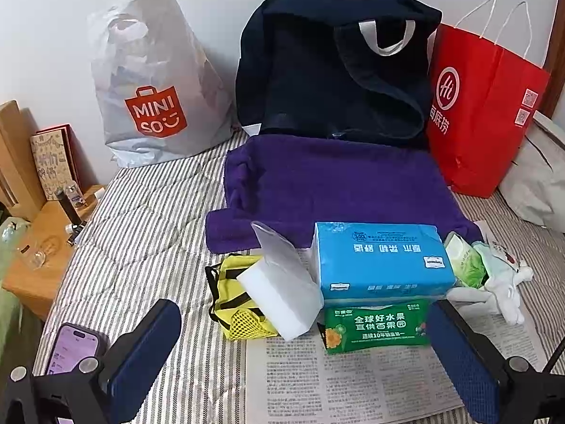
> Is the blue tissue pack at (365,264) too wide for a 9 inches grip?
no
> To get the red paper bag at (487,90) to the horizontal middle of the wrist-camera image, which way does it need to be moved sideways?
left
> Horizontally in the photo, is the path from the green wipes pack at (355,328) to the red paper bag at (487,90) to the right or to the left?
right
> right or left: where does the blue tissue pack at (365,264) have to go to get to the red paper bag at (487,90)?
right
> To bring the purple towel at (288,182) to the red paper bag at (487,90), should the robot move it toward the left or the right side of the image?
right
